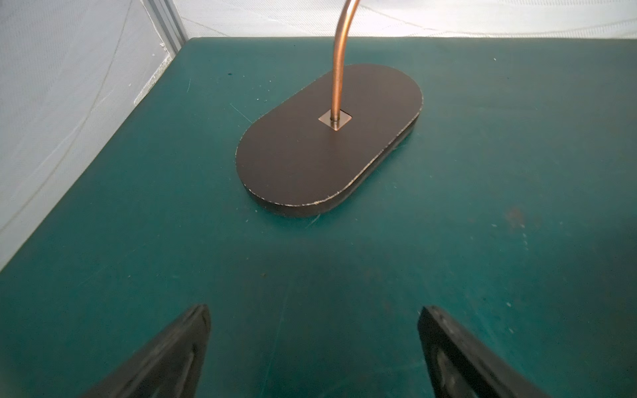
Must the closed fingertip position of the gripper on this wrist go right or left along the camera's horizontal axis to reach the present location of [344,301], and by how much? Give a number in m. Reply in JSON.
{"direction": "right", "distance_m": 0.020}

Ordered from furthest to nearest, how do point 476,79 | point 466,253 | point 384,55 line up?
point 384,55, point 476,79, point 466,253

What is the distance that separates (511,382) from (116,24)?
47.2cm

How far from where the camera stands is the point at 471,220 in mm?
175

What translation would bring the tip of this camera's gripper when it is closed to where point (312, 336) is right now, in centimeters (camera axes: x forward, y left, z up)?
(4.7, 0.2, -3.5)

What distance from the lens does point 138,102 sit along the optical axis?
32.5 cm

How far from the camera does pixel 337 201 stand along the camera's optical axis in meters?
0.18

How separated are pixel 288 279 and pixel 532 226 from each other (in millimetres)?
188

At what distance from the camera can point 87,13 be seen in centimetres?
26.5

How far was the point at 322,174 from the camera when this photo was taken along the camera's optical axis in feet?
0.61

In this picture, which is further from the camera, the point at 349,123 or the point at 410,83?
the point at 410,83

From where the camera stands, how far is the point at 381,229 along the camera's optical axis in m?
0.18

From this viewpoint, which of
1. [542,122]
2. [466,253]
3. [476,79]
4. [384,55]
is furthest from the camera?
[384,55]

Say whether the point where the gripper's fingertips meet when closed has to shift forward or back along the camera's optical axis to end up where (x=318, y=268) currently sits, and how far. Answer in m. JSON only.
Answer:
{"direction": "forward", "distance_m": 0.069}

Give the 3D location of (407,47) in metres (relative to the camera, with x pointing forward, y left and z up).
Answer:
(0.316, -0.130, 0.193)

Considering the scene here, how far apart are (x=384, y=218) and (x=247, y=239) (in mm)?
112

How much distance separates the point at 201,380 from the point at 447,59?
39.9 cm

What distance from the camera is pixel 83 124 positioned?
26.5 cm

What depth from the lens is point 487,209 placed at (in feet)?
0.59

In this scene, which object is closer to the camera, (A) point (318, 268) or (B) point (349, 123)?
(A) point (318, 268)

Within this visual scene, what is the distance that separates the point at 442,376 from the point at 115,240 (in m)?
0.24

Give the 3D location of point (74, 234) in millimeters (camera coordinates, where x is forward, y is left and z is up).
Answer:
(193, 209, -34)

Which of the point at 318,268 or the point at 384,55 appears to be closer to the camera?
the point at 318,268

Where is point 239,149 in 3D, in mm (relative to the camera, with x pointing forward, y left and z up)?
(207, 70, 38)

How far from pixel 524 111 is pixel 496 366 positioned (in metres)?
0.27

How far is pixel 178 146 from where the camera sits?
242 millimetres

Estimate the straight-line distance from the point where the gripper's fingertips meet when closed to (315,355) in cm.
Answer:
6.0
